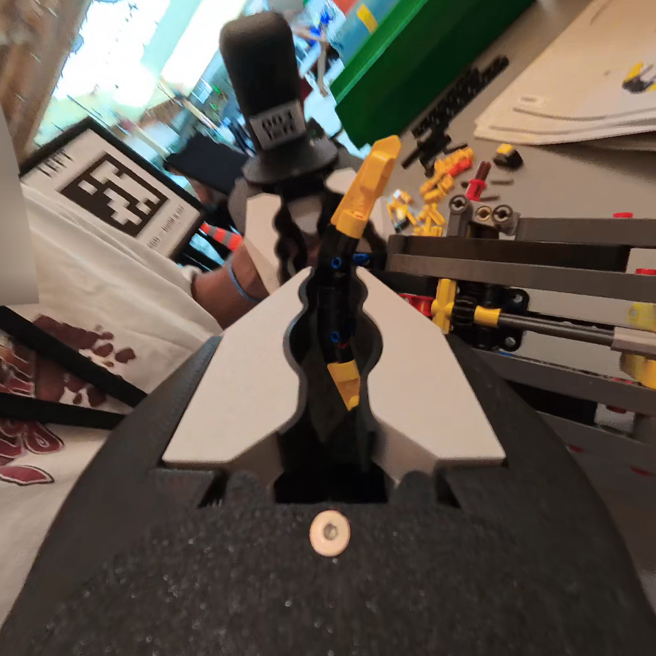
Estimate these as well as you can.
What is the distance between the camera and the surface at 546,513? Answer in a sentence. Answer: Looking through the camera, the surface at 546,513 is about 5.7 centimetres away.
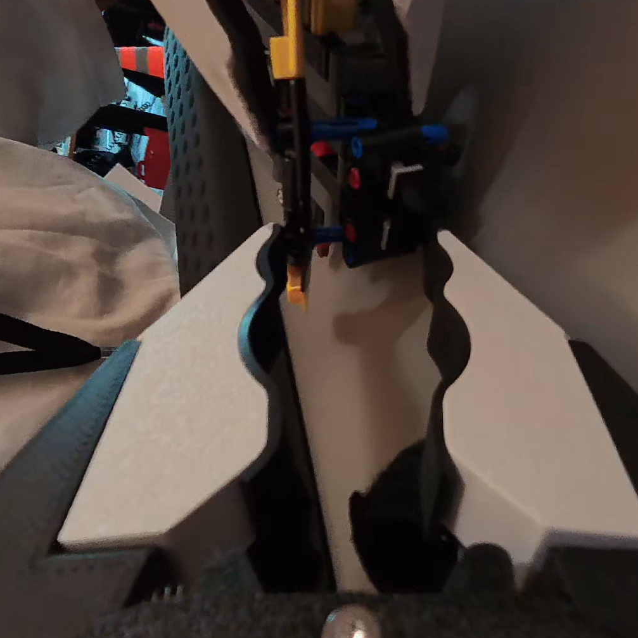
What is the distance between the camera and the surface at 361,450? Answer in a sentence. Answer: Looking through the camera, the surface at 361,450 is about 18.1 centimetres away.
